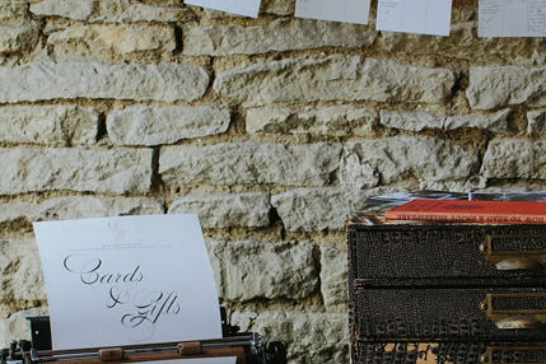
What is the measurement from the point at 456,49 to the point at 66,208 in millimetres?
957

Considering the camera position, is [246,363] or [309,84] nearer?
[246,363]

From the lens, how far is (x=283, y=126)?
88.4 inches

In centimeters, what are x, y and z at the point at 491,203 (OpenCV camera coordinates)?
(38, 4, 168)

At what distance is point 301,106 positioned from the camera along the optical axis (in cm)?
225

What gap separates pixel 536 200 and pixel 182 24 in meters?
0.93

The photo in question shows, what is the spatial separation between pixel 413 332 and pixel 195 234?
1.42 ft

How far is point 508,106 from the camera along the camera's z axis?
7.22 ft

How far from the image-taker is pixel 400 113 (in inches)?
87.5

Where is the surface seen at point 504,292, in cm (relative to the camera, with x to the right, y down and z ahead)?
(37, 18, 154)

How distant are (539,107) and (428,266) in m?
0.79

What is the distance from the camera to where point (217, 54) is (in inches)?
89.0

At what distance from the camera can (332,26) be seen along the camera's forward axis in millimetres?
2222

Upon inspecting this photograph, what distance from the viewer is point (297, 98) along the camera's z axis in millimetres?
2245

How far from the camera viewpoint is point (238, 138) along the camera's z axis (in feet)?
7.45

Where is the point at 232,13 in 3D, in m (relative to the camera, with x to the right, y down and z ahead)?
(-0.09, -0.37, 2.21)

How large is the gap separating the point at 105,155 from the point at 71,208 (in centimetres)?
14

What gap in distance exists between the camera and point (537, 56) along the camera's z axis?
2197 millimetres

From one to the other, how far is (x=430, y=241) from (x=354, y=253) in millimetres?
126

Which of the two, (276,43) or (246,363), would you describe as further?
(276,43)
